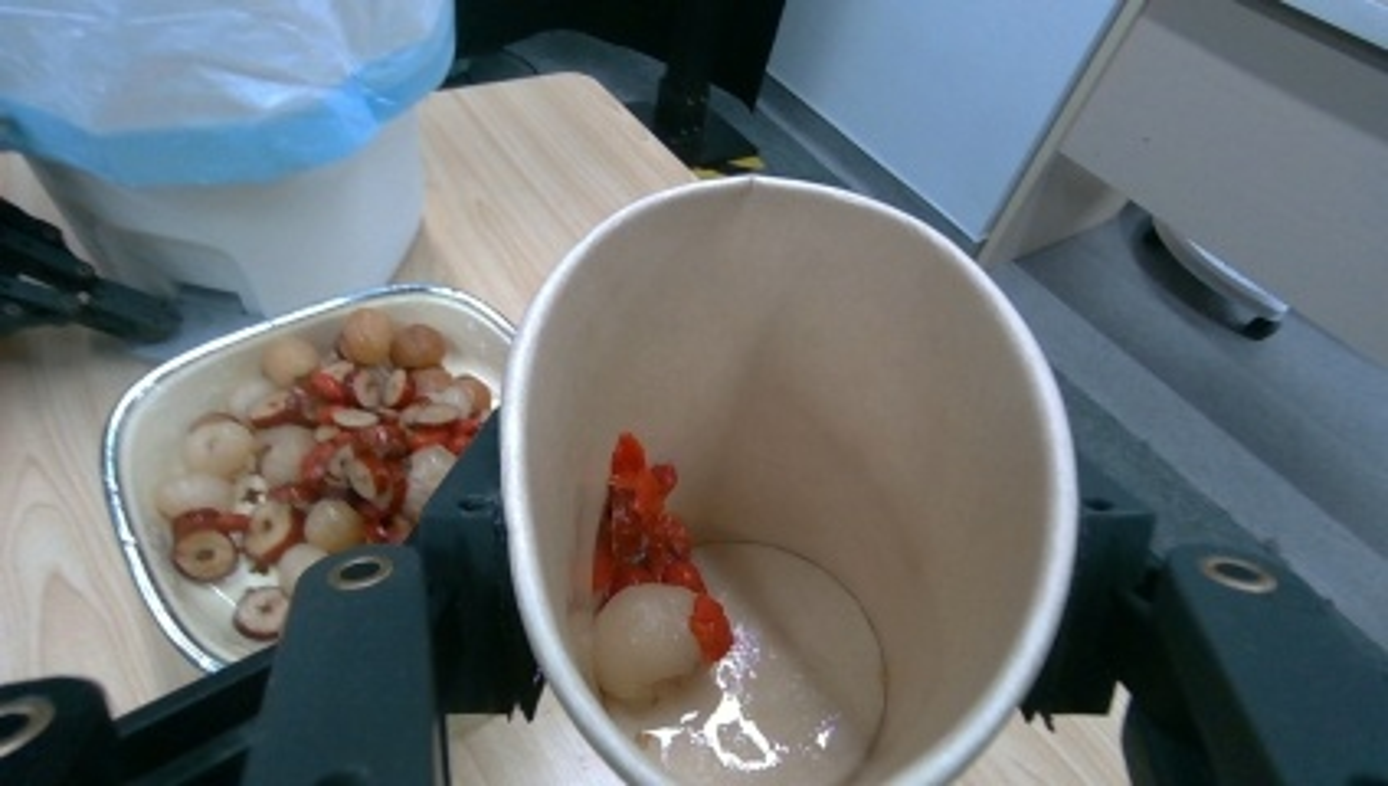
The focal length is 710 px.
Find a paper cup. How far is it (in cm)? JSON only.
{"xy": [767, 329], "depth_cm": 11.8}
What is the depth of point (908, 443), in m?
0.11
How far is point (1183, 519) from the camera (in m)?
1.24
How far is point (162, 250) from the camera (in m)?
0.38
